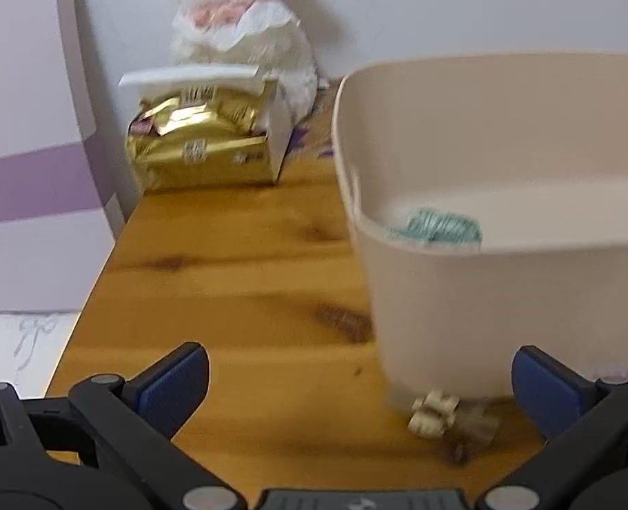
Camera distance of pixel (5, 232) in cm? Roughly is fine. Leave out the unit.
65
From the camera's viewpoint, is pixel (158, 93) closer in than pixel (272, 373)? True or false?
False
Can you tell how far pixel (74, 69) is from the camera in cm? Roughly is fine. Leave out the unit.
55
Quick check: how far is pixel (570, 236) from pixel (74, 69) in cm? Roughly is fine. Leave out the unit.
56
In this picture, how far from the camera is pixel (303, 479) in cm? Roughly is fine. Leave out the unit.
24
